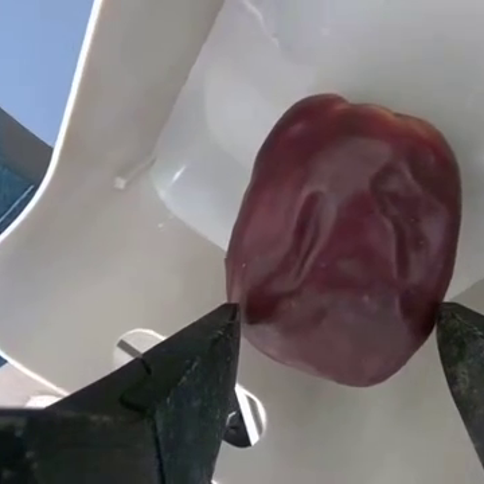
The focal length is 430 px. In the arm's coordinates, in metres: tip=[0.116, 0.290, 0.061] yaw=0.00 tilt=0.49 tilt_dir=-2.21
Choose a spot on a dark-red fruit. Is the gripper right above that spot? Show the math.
Dark-red fruit: pixel (343, 235)
Going straight down, the gripper lands at: (339, 309)
Error right in the image ~ -0.003 m
Error up in the image ~ 0.015 m
Image right, in the arm's axes = (cos(yaw), sin(yaw)) = (cos(0.00), sin(0.00)) = (1.000, 0.000)
Image up, in the arm's axes = (-sin(yaw), cos(yaw)) = (0.000, 1.000)
Move = error right * image right + error up * image up = -0.003 * (1.000, 0.000) + 0.015 * (0.000, 1.000) = (-0.003, 0.015) m
New position = tip + move = (0.116, 0.290) + (-0.003, 0.015) = (0.113, 0.305) m
Length of the move = sqrt((-0.003)**2 + 0.015**2) = 0.015 m
Lined up (within 0.02 m)? 0.015 < 0.02, so yes
